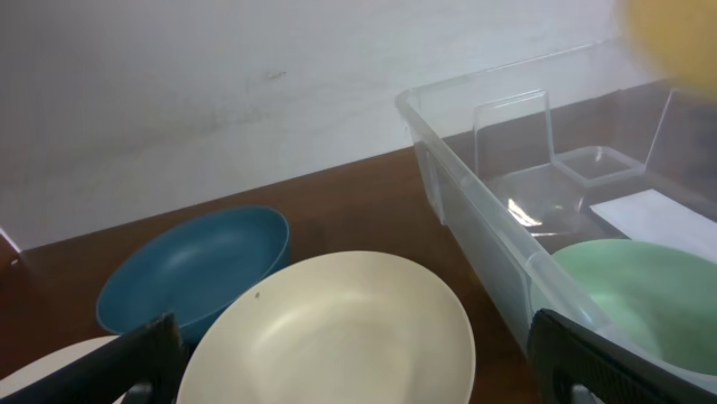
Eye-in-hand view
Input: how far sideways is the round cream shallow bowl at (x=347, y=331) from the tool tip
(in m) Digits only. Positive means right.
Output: -0.010
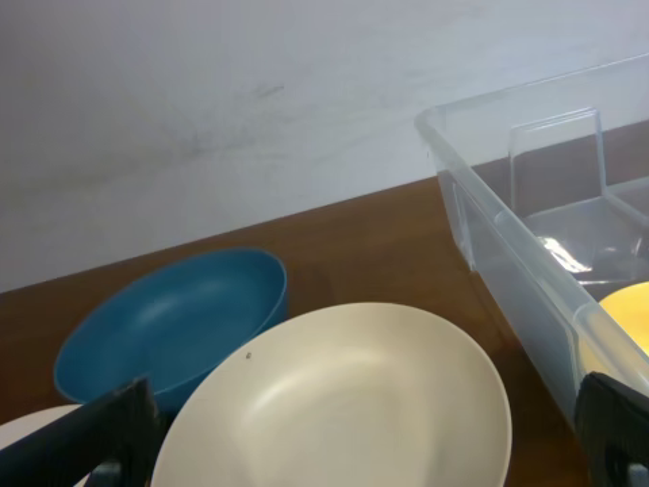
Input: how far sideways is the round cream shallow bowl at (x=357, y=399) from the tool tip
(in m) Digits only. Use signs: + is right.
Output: -0.010
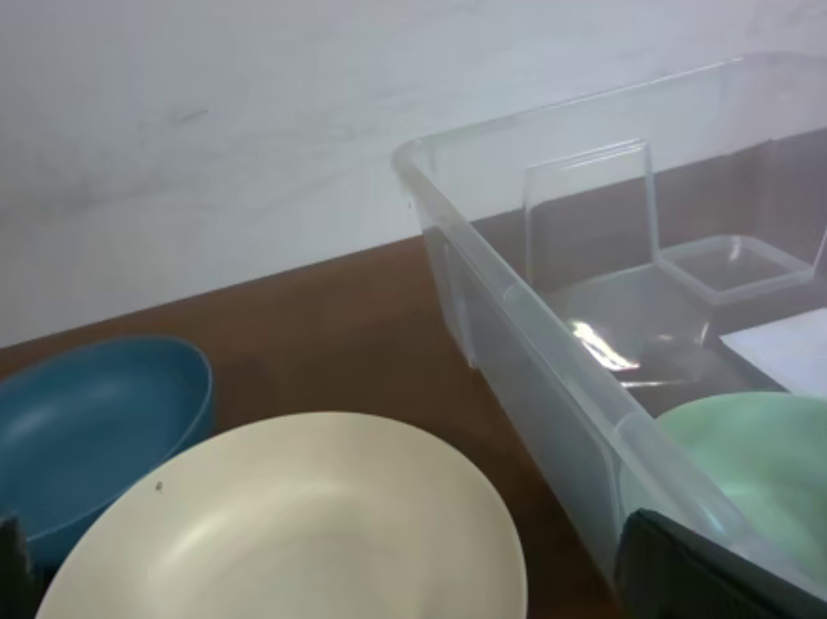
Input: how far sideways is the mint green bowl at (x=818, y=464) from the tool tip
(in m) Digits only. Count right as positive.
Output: 0.202
